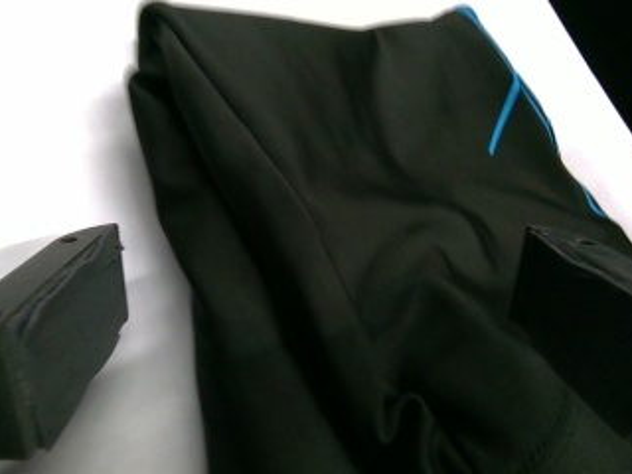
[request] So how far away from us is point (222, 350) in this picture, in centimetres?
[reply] 8.4
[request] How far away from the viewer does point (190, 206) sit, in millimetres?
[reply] 89
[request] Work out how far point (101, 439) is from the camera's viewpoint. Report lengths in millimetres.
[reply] 88
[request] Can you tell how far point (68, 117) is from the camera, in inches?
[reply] 4.3
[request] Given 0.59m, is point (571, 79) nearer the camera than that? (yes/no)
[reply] yes
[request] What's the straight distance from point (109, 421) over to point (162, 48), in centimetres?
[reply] 8.1
